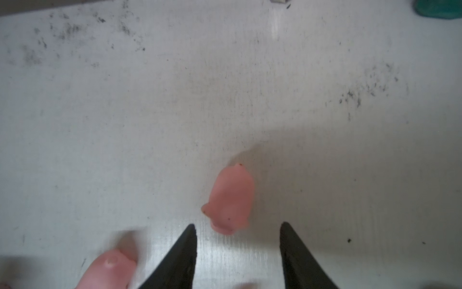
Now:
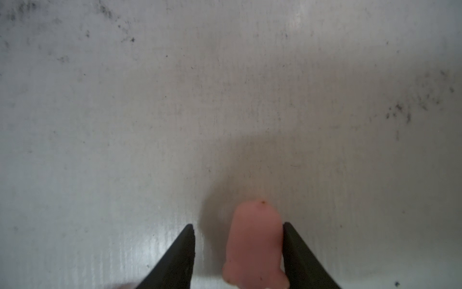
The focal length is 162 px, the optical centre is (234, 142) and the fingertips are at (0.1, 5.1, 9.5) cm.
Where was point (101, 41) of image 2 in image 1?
[121, 51]
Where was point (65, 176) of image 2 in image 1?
[92, 148]
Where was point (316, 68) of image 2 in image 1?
[281, 65]
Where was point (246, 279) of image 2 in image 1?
[218, 218]
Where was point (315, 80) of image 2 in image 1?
[280, 74]
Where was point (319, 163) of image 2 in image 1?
[283, 139]
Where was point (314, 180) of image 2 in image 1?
[279, 153]
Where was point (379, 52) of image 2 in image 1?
[333, 51]
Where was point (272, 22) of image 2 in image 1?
[247, 32]
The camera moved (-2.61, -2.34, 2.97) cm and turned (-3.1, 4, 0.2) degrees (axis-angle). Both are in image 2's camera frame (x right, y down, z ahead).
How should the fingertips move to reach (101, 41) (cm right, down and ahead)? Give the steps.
Same point in image 1: (121, 51)
Lens distortion: small
With the camera's turn undone = (121, 51) rotated by (3.1, -4, -0.2) degrees = (99, 34)
Shift in y = 34 - 41 = -7 px, too small to triangulate
Depth by eye ≈ 11.6 cm
Right of the camera ≈ -9.6 cm
Down from the camera ≈ -6.7 cm
Offset = (right, down, depth) - fingertips = (-9.6, -6.7, 11.6) - (0.1, 5.1, 9.5) = (-9.7, -11.8, 2.1) cm
Is that point where the fingertips would close? no
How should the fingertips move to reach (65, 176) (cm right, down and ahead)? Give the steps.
Same point in image 1: (92, 148)
Lens distortion: small
With the camera's turn undone = (92, 148) rotated by (3.1, -4, -0.2) degrees = (71, 140)
Shift in y = 140 - 176 = -36 px
Pixels from centre = 140 - 142 = -2 px
Depth = (focal length · move down - pixels from centre · move ahead) / shift = (162 · (-2.34) - (-2) · 2.97) / (-36) = (-379.08 - (-5.94)) / (-36) = -373.14 / (-36) = 10.4 cm
Right of the camera = (x - centre x) · depth / focal length = (65 - 234) · 10.4 / 162 = -10.8 cm
Down from the camera = (y - centre y) · depth / focal length = (176 - 142) · 10.4 / 162 = 2.2 cm
Offset = (right, down, depth) - fingertips = (-10.8, 2.2, 10.4) - (0.1, 5.1, 9.5) = (-10.9, -2.9, 0.9) cm
Is that point where the fingertips would close? no
